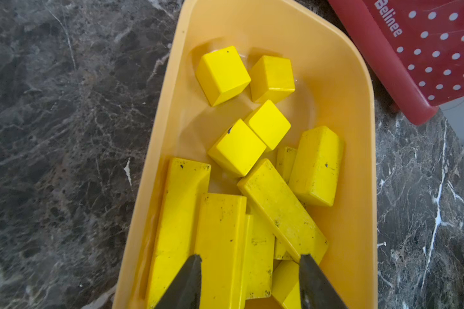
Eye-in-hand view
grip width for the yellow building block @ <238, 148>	35 mm
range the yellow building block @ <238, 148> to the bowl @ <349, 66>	124 mm
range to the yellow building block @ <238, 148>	161 mm
